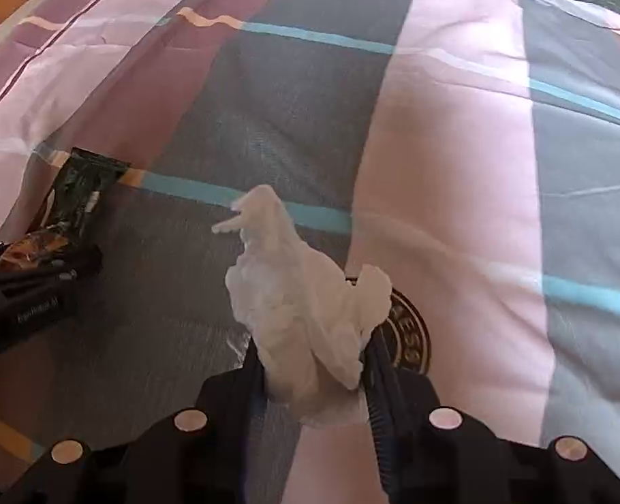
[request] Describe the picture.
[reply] A black gripper holds a crumpled white tissue over a striped pink and grey fabric, with a dark wrapper and black items off to the left.
[request] Guess how far the tissue @ (305, 317) is from the lens.
[reply] Its depth is about 11.1 cm.
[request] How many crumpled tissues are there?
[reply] There is one crumpled tissue.
[request] What distance is the spot at (195, 347) from the camera at?
[reply] I'd estimate 22.6 cm.
[request] Is the separation between the spot at (337, 89) and the camera under 14 cm? Return a boolean.
[reply] false
[request] Tell me the distance from the viewpoint to the spot at (422, 213).
[reply] Looks like 26.1 cm.
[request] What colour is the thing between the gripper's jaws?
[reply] White
